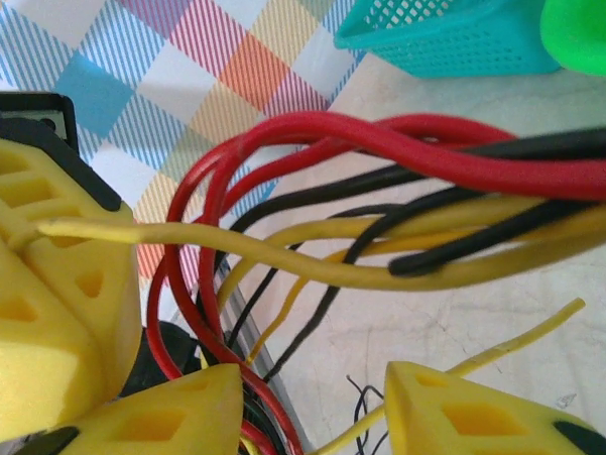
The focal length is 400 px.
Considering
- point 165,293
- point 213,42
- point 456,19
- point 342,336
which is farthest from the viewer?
point 165,293

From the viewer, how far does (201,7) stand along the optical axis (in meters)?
0.58

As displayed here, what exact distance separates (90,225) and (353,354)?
306 millimetres

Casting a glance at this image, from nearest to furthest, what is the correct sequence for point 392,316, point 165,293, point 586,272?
1. point 586,272
2. point 392,316
3. point 165,293

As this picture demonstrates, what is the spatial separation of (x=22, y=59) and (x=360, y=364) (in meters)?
0.57

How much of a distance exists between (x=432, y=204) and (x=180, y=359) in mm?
361

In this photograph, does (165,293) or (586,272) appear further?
(165,293)

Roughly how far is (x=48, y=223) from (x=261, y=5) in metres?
0.64

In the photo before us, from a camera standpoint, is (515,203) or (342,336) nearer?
(515,203)

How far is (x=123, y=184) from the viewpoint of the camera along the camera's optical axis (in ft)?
2.05

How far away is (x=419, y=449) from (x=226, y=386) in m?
0.04

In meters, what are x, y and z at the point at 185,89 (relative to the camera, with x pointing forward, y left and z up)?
(0.613, 0.182, 0.213)

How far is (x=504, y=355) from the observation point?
0.808ft

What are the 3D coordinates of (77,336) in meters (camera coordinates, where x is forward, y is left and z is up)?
(0.061, 0.035, -0.017)

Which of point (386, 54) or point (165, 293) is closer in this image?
point (386, 54)

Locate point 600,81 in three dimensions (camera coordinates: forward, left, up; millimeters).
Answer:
(290, -219, 108)

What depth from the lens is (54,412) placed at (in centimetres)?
6.2

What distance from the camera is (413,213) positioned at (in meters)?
0.07

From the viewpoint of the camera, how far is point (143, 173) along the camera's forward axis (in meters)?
0.63

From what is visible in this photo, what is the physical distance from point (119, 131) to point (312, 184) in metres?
0.30

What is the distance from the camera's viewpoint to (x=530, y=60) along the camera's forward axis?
1.028 feet

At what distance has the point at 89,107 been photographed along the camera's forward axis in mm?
573

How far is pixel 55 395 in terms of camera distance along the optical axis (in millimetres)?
61
